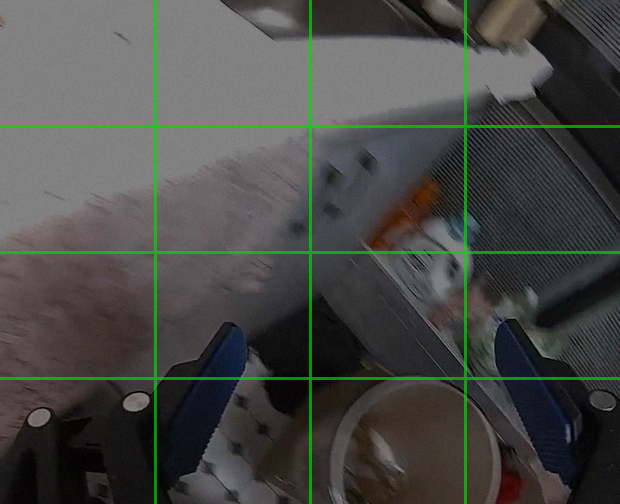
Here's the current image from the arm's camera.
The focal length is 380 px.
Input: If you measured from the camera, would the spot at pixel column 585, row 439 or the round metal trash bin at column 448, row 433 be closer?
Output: spot at pixel column 585, row 439
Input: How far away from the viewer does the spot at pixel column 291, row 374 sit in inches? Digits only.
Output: 42.7
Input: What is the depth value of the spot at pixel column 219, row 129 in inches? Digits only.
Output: 8.8
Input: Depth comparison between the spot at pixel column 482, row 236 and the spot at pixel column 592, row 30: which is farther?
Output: spot at pixel column 482, row 236
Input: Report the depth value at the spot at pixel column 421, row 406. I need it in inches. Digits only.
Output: 19.6
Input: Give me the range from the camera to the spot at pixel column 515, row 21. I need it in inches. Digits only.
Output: 16.7
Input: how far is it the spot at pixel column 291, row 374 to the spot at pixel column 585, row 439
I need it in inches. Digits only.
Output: 42.4
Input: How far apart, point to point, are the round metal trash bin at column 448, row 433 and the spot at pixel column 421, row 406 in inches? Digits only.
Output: 2.5
